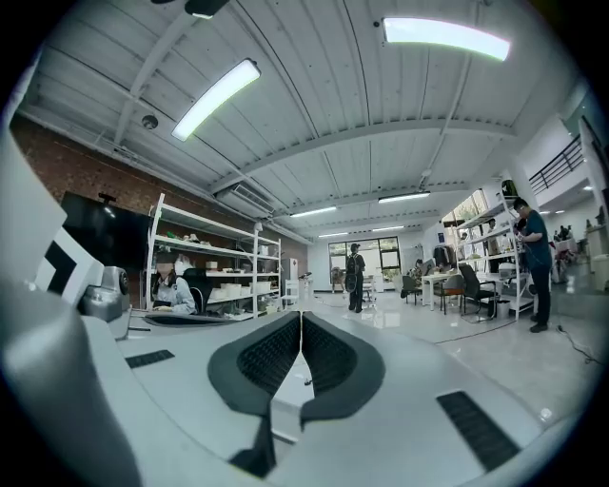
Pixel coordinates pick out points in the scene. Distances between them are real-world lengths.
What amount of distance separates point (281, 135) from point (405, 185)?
9.587 ft

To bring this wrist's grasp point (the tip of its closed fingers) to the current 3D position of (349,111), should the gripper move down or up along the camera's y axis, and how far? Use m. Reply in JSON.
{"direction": "up", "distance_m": 1.673}

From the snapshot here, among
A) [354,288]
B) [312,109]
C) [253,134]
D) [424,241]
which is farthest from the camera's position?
[424,241]

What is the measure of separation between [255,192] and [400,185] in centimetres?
338.9

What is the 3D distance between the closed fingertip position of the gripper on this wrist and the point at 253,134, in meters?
2.349

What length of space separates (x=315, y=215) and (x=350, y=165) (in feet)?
7.916

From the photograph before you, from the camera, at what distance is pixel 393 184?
283.5 cm

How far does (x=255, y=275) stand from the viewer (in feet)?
9.646

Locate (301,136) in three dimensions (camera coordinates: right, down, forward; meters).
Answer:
(-0.026, -1.508, 1.804)

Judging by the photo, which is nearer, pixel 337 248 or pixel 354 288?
pixel 354 288

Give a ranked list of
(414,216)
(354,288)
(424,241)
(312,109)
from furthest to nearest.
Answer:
1. (424,241)
2. (414,216)
3. (354,288)
4. (312,109)

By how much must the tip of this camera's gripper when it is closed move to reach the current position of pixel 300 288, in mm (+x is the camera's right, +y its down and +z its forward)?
(-104, 1882, 5450)

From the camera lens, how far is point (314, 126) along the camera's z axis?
1645 millimetres

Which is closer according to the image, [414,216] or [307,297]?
[414,216]

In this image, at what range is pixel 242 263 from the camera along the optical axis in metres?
3.390

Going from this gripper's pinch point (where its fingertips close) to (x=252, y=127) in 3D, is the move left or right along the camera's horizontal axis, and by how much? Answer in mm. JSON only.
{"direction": "left", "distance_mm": 682}

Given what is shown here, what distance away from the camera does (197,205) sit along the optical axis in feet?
8.180

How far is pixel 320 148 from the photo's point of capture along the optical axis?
1805 millimetres

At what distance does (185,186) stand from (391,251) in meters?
6.786

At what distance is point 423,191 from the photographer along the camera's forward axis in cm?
245.6

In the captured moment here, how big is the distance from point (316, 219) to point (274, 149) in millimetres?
3210

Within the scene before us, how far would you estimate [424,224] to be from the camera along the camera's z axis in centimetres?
487.4

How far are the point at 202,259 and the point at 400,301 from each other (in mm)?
5254

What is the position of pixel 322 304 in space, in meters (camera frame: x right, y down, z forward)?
(0.609, 2.054, 4.305)

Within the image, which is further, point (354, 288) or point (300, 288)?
point (300, 288)

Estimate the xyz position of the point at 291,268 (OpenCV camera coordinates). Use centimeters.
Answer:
(-37.1, 92.5, 460.9)

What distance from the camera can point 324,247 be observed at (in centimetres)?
612.0
